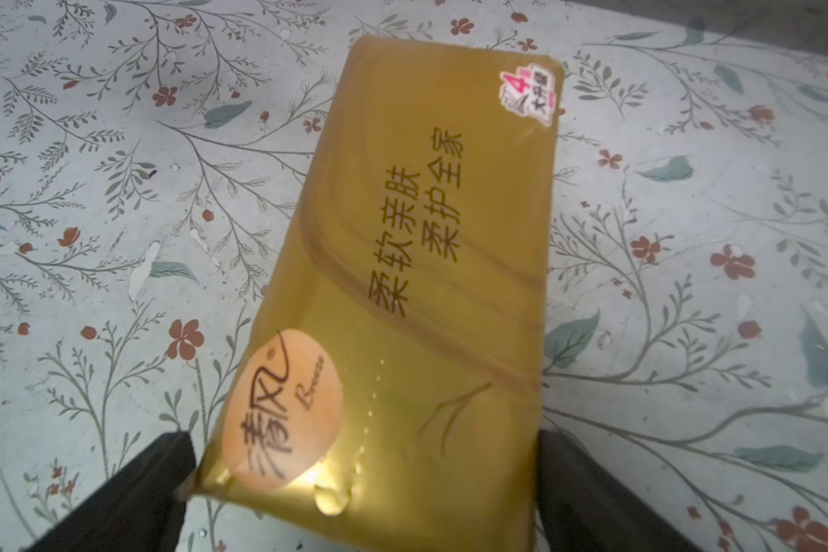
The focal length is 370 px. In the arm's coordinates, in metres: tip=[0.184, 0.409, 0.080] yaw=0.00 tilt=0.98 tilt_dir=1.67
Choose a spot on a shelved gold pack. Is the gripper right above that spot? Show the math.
Shelved gold pack: at (374, 439)
Where the gripper would land: (363, 457)
Offset right in the image ≈ 0.005 m
Offset up in the image ≈ 0.003 m
Image right, in the arm's axes = (cos(yaw), sin(yaw)) = (cos(0.00), sin(0.00)) = (1.000, 0.000)
Image up, in the arm's axes = (-sin(yaw), cos(yaw)) = (0.000, 1.000)
Move = offset right * image right + offset up * image up = 0.005 * (1.000, 0.000) + 0.003 * (0.000, 1.000) = (0.005, 0.003) m
Target = tip + move = (0.184, 0.409) + (0.005, 0.003) = (0.189, 0.412) m
Distance to move = sqrt(0.005^2 + 0.003^2) = 0.006 m
Lined up (within 0.02 m)? 0.006 < 0.02, so yes
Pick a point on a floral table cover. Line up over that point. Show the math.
Floral table cover: at (80, 157)
Where the gripper would land: (363, 457)
Offset right in the image ≈ -0.192 m
Offset up in the image ≈ 0.158 m
Image right, in the arm's axes = (cos(yaw), sin(yaw)) = (cos(0.00), sin(0.00)) = (1.000, 0.000)
Image up, in the arm's axes = (-sin(yaw), cos(yaw)) = (0.000, 1.000)
Move = offset right * image right + offset up * image up = -0.192 * (1.000, 0.000) + 0.158 * (0.000, 1.000) = (-0.192, 0.158) m
Target = tip + move = (0.184, 0.409) + (-0.192, 0.158) = (-0.008, 0.567) m
Distance to move = sqrt((-0.192)^2 + 0.158^2) = 0.249 m
Lined up before the move (within 0.02 m)? 0.249 >= 0.02, so no
